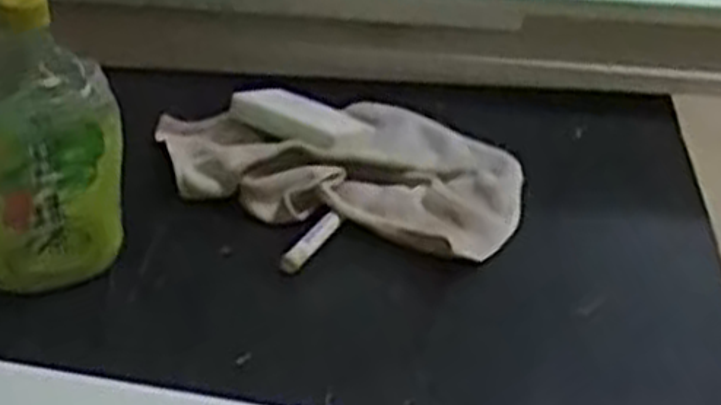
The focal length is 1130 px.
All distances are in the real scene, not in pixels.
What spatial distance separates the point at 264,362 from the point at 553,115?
0.43 metres

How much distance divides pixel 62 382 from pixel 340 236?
24.1 cm

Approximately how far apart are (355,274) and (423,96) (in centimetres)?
26.5

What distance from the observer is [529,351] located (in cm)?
70.0

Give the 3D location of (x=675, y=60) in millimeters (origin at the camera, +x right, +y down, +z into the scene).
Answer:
(285, -129, 1047)

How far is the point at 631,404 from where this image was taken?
2.236 ft

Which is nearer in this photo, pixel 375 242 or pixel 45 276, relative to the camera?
pixel 45 276

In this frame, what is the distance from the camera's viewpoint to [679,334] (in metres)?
0.71

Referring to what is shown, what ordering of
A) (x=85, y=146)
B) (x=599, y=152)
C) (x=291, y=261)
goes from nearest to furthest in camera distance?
(x=85, y=146), (x=291, y=261), (x=599, y=152)

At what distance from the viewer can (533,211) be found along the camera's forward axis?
2.793ft

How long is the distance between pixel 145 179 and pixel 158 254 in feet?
0.20

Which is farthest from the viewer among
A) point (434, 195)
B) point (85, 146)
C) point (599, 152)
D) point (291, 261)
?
point (599, 152)

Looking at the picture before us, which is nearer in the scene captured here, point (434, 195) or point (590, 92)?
point (434, 195)

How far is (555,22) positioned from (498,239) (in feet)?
0.87

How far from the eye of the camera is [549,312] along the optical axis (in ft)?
2.40

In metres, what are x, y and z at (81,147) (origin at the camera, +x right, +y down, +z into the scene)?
(-0.172, -0.034, 0.692)

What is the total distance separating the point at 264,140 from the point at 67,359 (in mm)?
264

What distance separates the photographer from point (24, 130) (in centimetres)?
70.1

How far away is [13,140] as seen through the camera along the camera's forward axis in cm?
65.1

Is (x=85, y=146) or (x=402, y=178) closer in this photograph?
(x=85, y=146)

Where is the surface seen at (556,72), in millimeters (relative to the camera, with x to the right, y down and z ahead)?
(172, -114, 1007)

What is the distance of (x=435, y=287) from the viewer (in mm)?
747

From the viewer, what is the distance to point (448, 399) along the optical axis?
66.7 cm
